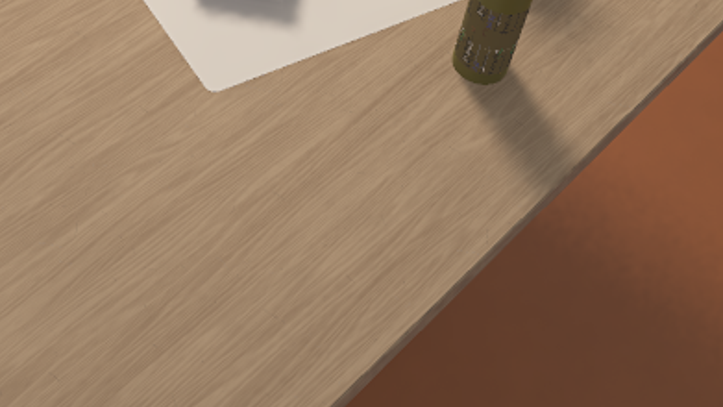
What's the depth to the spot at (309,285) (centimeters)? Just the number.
108.3
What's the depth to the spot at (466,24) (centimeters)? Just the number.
120.4
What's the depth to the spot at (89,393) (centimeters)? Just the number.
99.9
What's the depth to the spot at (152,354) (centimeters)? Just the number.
102.5
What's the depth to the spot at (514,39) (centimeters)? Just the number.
120.4
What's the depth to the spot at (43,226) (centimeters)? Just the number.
107.9
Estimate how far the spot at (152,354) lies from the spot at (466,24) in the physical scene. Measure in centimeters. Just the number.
42.9
